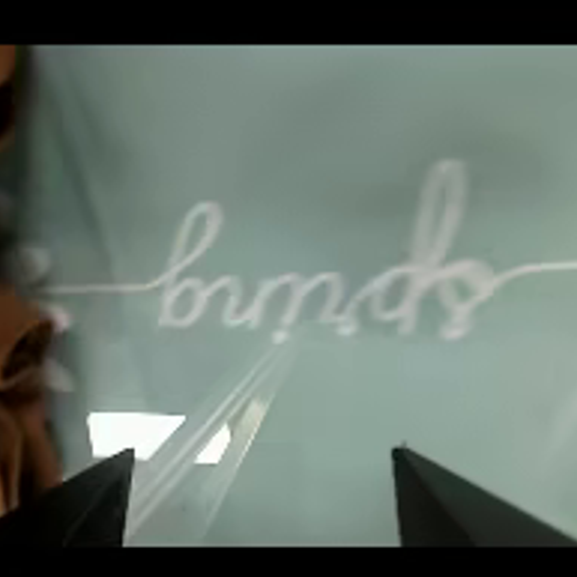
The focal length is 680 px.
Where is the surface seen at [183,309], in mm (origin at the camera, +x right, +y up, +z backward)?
(-34, -7, -221)

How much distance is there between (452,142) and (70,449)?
0.19 meters

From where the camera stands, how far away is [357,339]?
203 mm

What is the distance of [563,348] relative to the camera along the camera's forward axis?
18.3cm

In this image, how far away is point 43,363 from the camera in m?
0.25

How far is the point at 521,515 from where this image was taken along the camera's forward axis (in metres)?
0.15

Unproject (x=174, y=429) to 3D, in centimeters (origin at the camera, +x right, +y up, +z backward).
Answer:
(-4.1, -5.1, -24.3)

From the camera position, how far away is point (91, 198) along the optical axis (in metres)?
0.22

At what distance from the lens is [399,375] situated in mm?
202

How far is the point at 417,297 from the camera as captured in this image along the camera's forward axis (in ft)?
0.63

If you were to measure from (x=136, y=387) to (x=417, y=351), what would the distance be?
10.3 cm

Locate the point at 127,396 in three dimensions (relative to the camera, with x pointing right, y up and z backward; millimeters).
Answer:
(-59, -39, -245)

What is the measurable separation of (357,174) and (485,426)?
3.20 inches

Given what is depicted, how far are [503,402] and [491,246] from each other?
1.81 inches

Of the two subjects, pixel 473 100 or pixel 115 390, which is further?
pixel 115 390

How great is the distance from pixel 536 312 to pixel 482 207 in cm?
3.1

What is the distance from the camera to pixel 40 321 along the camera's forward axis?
23.1cm

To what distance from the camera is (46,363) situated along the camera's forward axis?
254 mm

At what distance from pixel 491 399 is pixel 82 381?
0.14 meters
